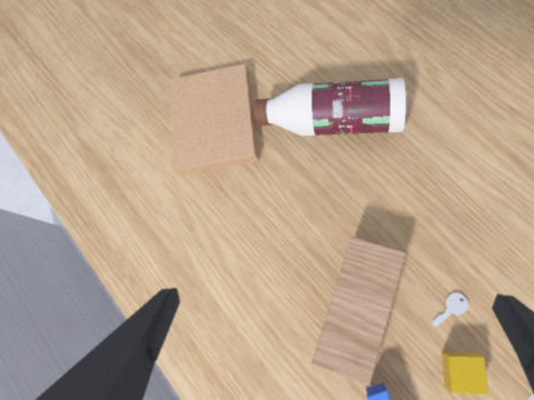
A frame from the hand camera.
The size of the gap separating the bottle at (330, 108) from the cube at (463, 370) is 22.6 cm.
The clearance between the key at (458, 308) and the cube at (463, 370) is 2.4 cm.
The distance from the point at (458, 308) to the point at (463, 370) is 5.9 cm.
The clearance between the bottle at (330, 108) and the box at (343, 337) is 11.8 cm.
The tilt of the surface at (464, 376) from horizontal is 0 degrees.
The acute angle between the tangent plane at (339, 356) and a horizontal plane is 0 degrees.
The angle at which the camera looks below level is 69 degrees.
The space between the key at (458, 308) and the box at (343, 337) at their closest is 4.4 cm.
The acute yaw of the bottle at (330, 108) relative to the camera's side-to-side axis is 3 degrees.
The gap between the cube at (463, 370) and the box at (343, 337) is 5.9 cm.
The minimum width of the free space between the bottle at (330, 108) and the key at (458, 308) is 17.5 cm.
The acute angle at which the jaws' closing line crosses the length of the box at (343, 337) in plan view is 72 degrees.
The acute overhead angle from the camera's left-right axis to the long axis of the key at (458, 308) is 37 degrees.
